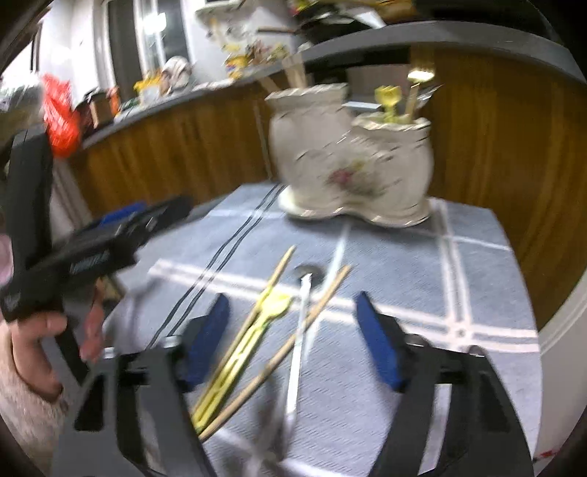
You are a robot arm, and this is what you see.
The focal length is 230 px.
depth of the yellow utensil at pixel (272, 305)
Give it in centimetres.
About 18.6 centimeters.
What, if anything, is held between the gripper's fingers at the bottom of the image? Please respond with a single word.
Nothing
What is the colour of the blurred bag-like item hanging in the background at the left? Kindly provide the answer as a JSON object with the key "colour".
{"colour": "red"}
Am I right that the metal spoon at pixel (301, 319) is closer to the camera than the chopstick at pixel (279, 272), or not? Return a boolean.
True
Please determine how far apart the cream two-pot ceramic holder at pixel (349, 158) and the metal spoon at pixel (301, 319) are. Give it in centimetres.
About 15.5 centimeters.
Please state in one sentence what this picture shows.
A gripper with open fingers faces a cloth-covered table bearing several slender utensils and a ceramic double-pot holder, while a person's hand holds a black device on the left.
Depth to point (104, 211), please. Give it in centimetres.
About 104.6 centimeters.
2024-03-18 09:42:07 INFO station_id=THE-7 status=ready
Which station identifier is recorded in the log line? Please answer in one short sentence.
The recorded station identifier is THE-7.
